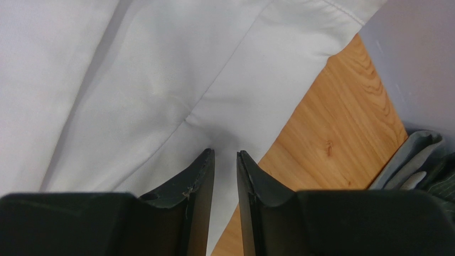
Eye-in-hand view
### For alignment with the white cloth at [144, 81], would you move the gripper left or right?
For the white cloth, it's left.

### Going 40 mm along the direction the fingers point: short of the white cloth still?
No

